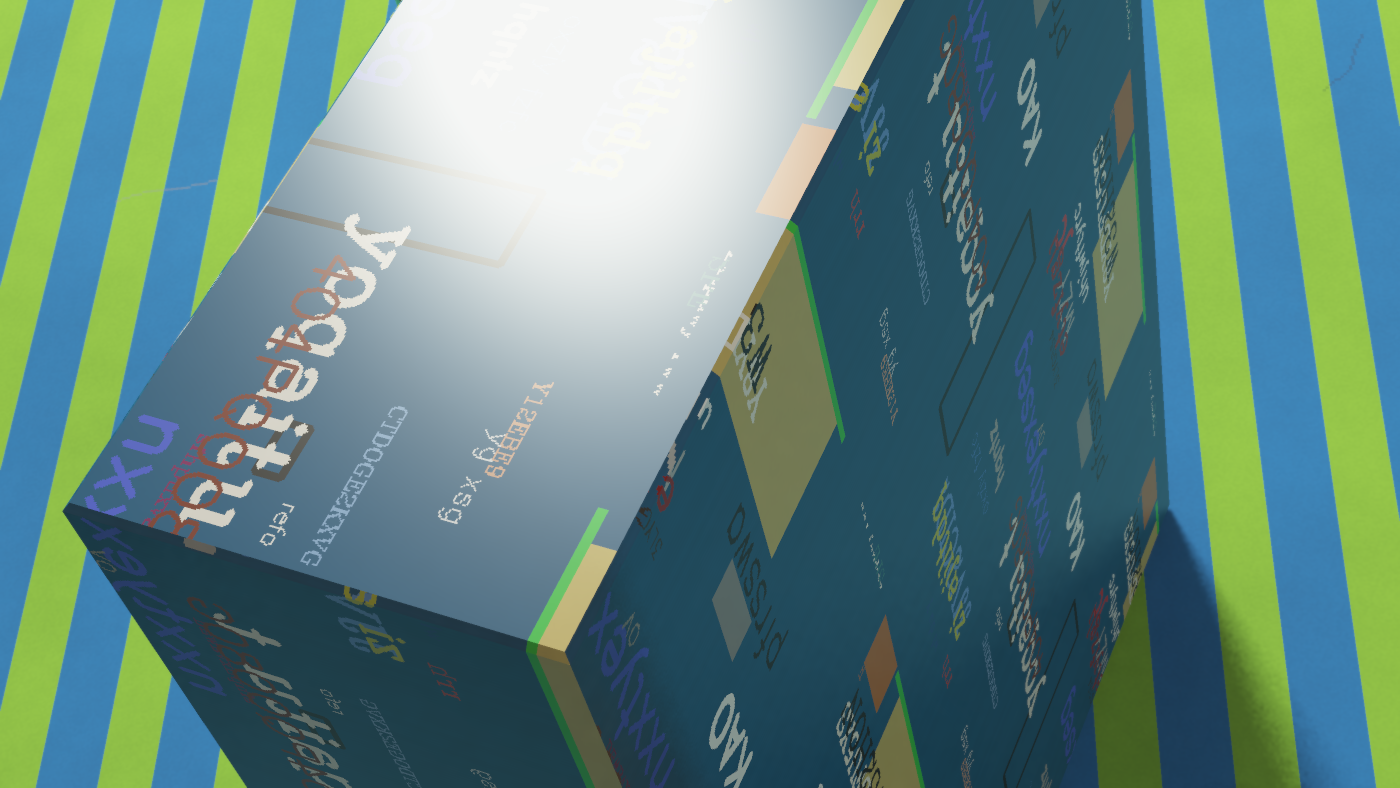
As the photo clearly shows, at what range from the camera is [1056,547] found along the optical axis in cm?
40.2

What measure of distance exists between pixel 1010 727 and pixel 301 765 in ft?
0.48

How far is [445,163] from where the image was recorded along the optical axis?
0.916 feet

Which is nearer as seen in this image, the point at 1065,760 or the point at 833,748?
the point at 833,748

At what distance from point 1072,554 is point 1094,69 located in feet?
0.30

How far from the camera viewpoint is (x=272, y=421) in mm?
261

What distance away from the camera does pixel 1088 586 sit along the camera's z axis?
42.9cm

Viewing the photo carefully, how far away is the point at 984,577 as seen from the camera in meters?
0.37

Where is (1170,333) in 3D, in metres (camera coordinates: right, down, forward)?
(0.093, -0.012, 0.501)

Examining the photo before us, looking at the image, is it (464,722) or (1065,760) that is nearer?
(464,722)

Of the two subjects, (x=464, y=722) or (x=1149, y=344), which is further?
(x=1149, y=344)

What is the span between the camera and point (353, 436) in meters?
0.26

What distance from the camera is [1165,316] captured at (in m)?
0.50

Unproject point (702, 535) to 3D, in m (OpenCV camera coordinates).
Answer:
(0.000, 0.015, 0.261)

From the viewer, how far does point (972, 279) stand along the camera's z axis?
327mm

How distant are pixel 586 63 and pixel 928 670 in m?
0.11

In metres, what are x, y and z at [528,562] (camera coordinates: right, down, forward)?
(-0.017, 0.016, 0.245)

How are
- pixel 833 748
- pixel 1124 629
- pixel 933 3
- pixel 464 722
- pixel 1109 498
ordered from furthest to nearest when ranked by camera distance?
pixel 1124 629
pixel 1109 498
pixel 833 748
pixel 933 3
pixel 464 722

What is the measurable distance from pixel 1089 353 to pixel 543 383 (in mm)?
155

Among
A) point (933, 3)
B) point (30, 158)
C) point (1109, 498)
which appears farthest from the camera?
point (30, 158)

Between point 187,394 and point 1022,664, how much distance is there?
0.17 meters

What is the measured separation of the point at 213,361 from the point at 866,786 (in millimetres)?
115

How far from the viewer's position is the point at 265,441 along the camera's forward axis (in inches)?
10.23
